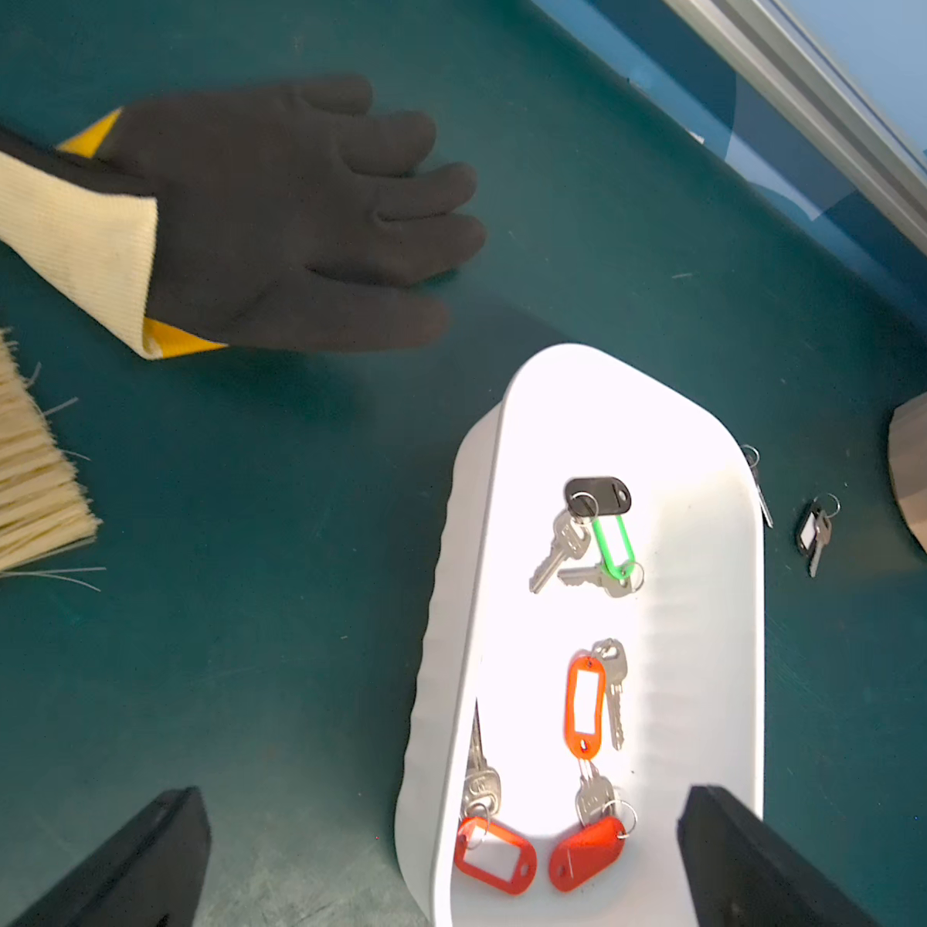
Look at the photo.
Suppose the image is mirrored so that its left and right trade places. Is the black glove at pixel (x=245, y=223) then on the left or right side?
Right.
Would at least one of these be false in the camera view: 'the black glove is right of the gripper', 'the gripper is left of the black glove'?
Yes.
